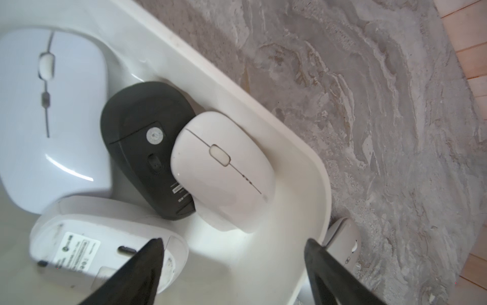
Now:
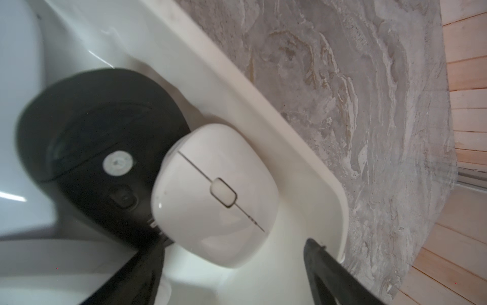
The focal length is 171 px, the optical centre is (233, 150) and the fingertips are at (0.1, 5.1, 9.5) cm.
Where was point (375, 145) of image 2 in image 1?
[380, 135]
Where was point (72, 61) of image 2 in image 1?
[121, 82]
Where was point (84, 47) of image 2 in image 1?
[128, 72]
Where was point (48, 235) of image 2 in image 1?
[107, 195]
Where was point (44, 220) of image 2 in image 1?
[104, 185]
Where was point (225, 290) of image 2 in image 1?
[237, 265]
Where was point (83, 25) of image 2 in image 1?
[128, 58]
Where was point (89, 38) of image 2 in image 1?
[132, 66]
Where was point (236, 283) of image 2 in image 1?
[247, 259]
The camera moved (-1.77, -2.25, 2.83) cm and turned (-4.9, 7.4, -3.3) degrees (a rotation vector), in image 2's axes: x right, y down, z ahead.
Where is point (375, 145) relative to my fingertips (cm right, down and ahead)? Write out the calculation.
In image 1: (380, 135)
Lens distortion: small
Without the rotation = (380, 135) rotated by (4.9, -7.4, 3.3) degrees = (347, 129)
Parallax in x = 347 - 375 = -28 px
Pixels from centre = 347 - 233 = 114 px
Depth = (focal length * move right - pixels from centre * move ahead) / parallax = (171 * (-1.77) - 114 * 2.83) / (-28) = (-302.67 - 322.62) / (-28) = -625.29 / (-28) = 22.3 cm
Right of the camera = (x - centre x) * depth / focal length = (375 - 233) * 22.3 / 171 = 18.5 cm
Down from the camera = (y - centre y) * depth / focal length = (145 - 150) * 22.3 / 171 = -0.7 cm
Offset = (right, down, depth) - fingertips = (18.5, -0.7, 22.3) - (0.1, 5.1, 9.5) = (18.4, -5.8, 12.8) cm
Between the fingers? no
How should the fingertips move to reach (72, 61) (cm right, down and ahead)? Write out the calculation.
In image 1: (121, 82)
Lens distortion: small, but non-square pixels can throw off triangulation
Depth ≈ 8.0 cm
Right of the camera ≈ -7.6 cm
Down from the camera ≈ -3.9 cm
Offset = (right, down, depth) - fingertips = (-7.6, -3.9, 8.0) - (0.1, 5.1, 9.5) = (-7.7, -9.0, -1.5) cm
Between the fingers? no
